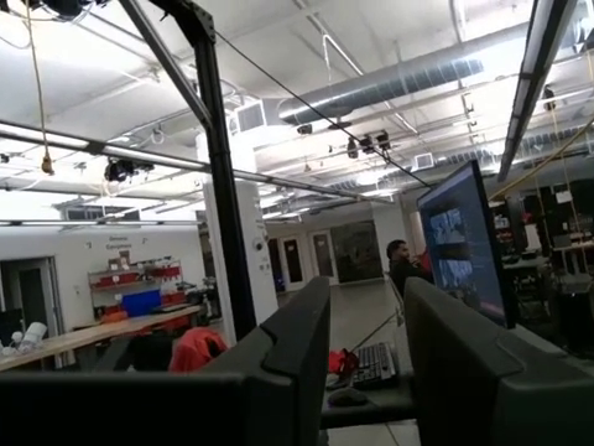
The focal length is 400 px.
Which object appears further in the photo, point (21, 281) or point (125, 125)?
point (21, 281)

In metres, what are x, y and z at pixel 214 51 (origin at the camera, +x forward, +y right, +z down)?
(0.845, -0.168, -0.355)

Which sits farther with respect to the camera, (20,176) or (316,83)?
(20,176)

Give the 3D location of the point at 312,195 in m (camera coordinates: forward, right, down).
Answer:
(5.581, 0.228, -0.386)

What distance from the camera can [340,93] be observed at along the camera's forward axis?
3608mm

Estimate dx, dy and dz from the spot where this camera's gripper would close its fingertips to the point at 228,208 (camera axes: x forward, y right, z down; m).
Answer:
(0.697, -0.153, -0.047)

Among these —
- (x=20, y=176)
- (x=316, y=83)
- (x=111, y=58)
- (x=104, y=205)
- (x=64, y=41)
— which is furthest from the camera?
(x=104, y=205)

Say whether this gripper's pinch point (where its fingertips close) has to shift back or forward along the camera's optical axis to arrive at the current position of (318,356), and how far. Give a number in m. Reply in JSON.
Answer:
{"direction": "back", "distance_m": 0.027}

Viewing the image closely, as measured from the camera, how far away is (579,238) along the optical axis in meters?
4.796

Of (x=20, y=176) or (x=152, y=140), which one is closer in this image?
(x=152, y=140)

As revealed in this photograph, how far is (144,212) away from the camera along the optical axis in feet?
18.314

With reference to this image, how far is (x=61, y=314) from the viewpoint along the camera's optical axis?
5.004 metres

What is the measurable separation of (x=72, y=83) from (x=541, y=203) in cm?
533.7

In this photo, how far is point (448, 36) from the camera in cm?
363.8

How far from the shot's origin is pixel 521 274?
3529mm

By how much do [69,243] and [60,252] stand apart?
15.0cm

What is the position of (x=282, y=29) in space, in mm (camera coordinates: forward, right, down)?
(3266, -108, -1573)

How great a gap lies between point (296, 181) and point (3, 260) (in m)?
3.583

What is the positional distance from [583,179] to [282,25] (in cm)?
435.5

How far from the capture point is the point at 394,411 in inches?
43.99

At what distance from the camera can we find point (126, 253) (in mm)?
5487

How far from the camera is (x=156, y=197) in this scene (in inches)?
218.97

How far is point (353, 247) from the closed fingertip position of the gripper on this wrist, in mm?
5356

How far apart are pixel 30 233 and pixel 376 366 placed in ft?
16.593

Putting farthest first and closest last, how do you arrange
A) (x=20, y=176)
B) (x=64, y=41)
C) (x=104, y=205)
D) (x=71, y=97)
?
(x=104, y=205) → (x=20, y=176) → (x=71, y=97) → (x=64, y=41)

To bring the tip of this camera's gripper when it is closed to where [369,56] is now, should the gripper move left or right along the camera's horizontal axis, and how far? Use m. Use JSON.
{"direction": "right", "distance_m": 0.674}

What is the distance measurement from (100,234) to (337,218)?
3119 mm
